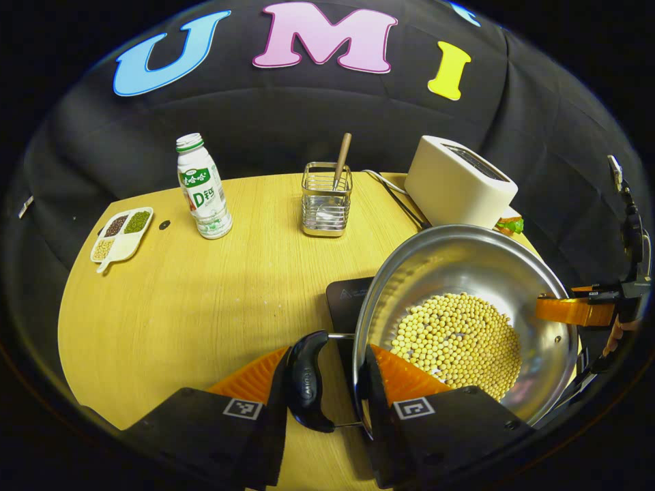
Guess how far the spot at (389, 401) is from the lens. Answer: 0.067 metres
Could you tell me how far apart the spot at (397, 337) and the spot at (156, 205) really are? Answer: 0.588 metres
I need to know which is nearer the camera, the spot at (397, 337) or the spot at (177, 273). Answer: the spot at (397, 337)
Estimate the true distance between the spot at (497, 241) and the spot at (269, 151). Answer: 0.559 metres
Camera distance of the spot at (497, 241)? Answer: 0.195 metres
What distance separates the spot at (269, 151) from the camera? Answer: 0.526 metres
